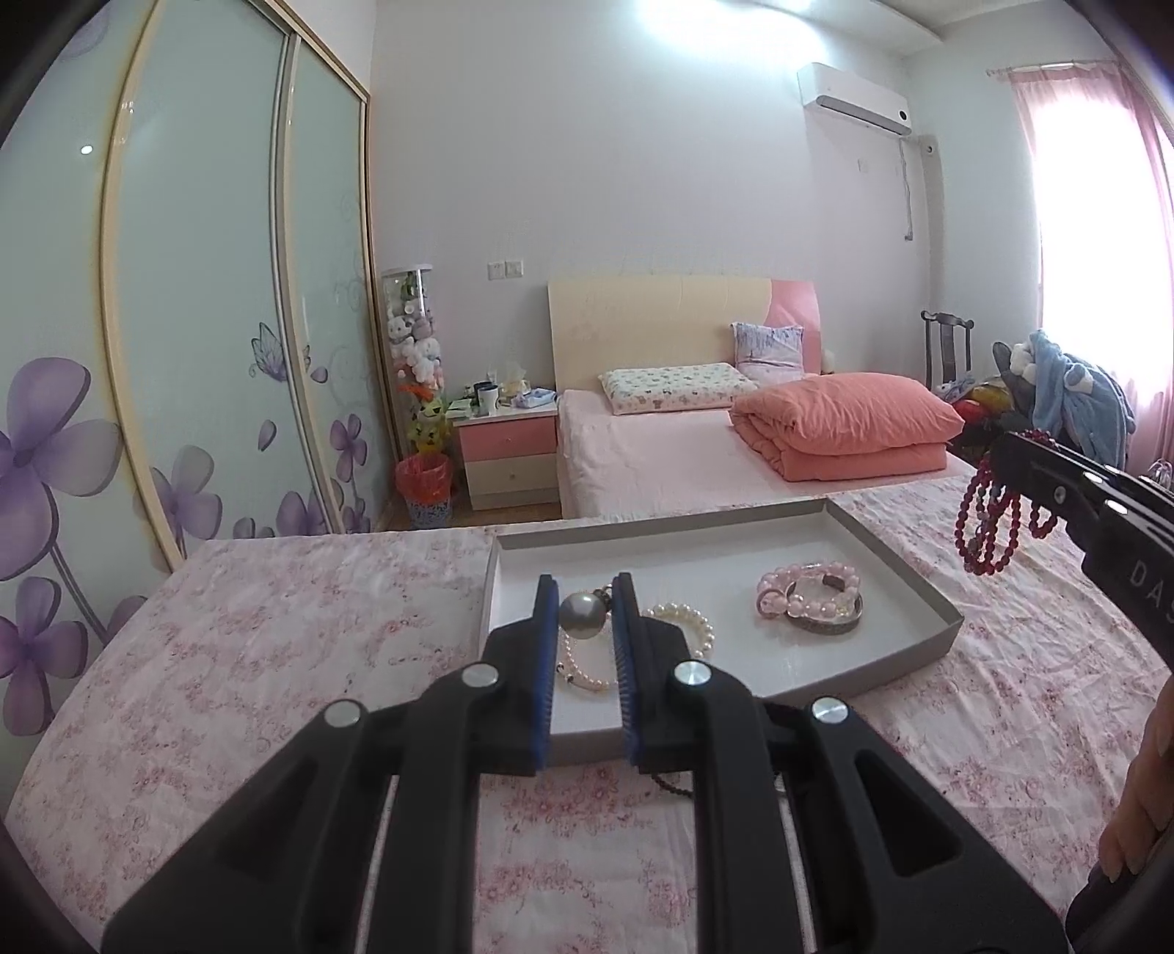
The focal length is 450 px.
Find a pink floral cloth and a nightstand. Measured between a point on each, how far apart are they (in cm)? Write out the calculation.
Pink floral cloth: pixel (385, 627), depth ≈ 32.4 cm
Nightstand: pixel (511, 448), depth ≈ 202.6 cm
Offset across the image ≈ 30.9 cm
Depth offset = 202.6 − 32.4 = 170.2 cm
Straight-line distance = √(offset across the image² + depth offset²) = √(30.9² + 170.2²) = 173.0 cm
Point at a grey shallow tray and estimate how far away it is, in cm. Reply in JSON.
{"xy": [706, 561], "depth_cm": 38.6}
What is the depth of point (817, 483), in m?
1.201
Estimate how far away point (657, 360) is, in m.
2.222
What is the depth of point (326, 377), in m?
1.521
